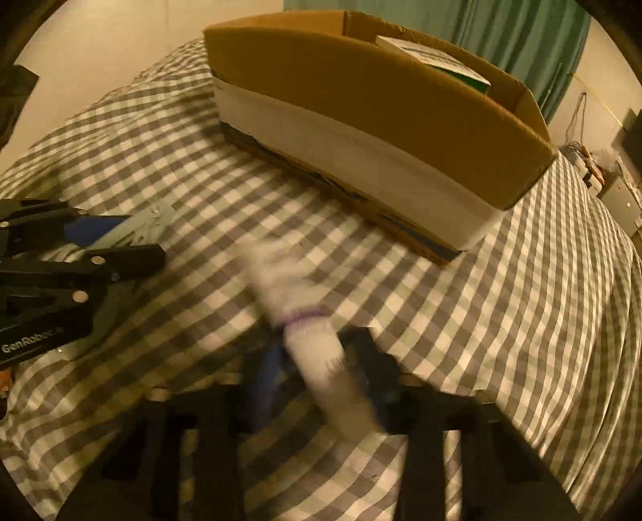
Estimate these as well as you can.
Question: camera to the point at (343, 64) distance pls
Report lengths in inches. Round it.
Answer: Approximately 3 in

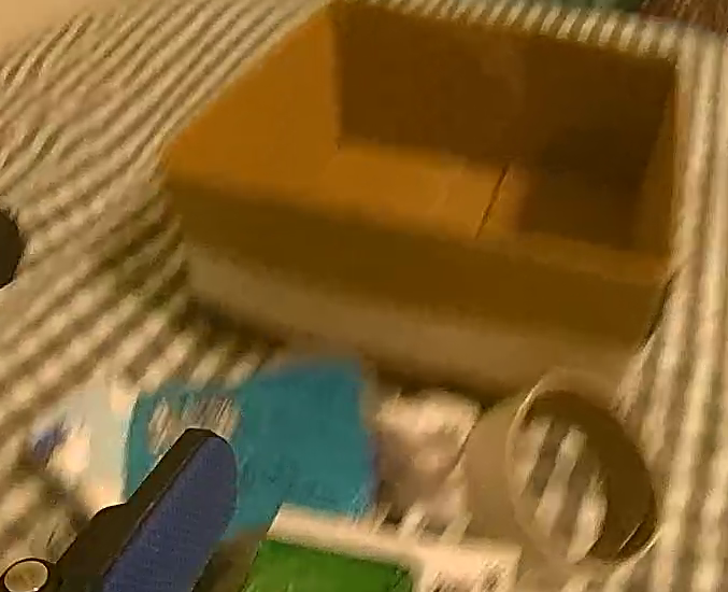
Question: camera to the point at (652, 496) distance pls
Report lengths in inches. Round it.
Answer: Approximately 10 in

